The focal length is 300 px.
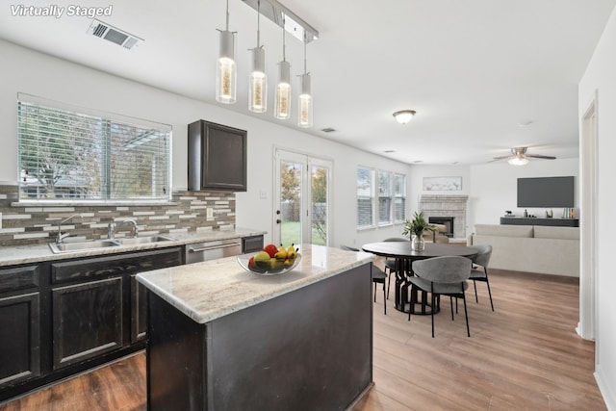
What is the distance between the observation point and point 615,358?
1.82m

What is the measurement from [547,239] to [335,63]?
15.3 feet

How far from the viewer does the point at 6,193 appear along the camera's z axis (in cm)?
232

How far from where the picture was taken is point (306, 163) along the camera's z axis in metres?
5.22

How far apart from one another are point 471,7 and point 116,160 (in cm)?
323

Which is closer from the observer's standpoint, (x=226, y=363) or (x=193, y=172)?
(x=226, y=363)

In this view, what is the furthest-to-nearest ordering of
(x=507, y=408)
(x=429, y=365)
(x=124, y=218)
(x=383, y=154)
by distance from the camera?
(x=383, y=154)
(x=124, y=218)
(x=429, y=365)
(x=507, y=408)

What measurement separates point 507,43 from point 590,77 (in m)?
0.91

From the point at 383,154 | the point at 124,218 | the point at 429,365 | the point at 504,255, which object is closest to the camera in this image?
the point at 429,365

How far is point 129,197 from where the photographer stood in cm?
304

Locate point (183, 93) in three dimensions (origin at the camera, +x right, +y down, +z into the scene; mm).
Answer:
(-1416, -1268, 3387)

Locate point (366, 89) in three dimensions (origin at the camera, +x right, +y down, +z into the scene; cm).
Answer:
(65, -128, 331)

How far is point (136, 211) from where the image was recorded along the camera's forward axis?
3047 mm

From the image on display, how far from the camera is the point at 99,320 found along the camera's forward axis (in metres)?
2.28

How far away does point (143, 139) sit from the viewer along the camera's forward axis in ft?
10.4

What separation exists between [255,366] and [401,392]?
1.28 meters

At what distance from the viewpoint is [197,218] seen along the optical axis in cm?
359

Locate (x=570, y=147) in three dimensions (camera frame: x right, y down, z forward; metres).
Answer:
(5.61, -1.24, 6.38)

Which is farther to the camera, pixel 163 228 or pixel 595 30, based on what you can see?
pixel 163 228

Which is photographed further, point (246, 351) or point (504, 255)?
point (504, 255)

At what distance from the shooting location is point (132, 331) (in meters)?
2.44

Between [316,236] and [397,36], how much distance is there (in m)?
3.74

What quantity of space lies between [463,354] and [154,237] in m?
3.11
